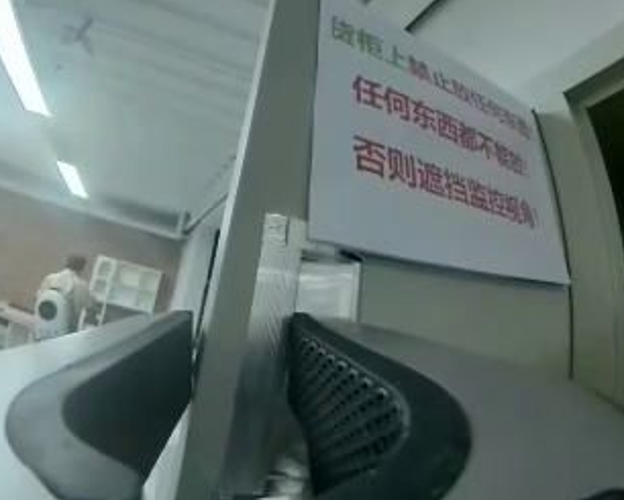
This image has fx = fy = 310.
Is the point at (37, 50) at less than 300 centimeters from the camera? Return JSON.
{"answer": true}

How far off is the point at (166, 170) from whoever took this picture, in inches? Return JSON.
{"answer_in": 119.2}

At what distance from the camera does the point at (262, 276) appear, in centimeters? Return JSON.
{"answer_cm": 11.5}

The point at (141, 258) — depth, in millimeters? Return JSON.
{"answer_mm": 4371}

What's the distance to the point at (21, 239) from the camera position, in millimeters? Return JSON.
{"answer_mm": 3363}

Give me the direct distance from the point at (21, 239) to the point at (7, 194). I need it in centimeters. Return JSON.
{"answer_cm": 75.2}

